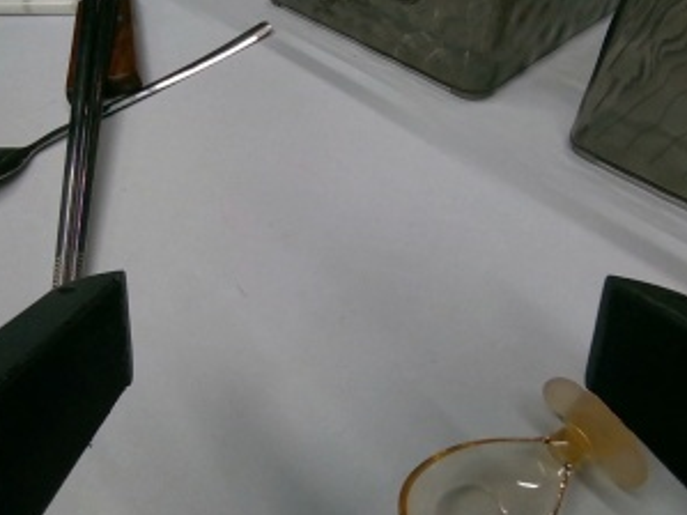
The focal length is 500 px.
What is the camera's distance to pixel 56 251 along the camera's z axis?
0.553 ft

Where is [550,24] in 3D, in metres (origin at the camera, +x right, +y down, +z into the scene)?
(0.087, -0.098, 0.215)

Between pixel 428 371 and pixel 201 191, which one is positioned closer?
pixel 428 371

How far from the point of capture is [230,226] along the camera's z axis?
0.576ft

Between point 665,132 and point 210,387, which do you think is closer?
point 210,387

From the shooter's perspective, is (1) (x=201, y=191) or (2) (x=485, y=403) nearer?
(2) (x=485, y=403)

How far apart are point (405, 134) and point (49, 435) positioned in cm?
17.0

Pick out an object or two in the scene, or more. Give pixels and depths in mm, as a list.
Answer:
- amber spoon (497, 483): 120 mm

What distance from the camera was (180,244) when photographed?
0.560 ft

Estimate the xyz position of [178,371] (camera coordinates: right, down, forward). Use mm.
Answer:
(-48, 33, 141)

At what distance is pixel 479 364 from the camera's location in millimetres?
141

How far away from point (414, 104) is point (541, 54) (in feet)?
0.207

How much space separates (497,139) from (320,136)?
0.070 meters

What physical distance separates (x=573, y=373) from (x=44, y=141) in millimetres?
220

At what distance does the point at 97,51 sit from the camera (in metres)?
0.230

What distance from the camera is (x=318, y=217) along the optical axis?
0.579ft

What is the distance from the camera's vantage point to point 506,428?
12.9cm

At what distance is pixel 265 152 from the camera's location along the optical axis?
0.654 ft
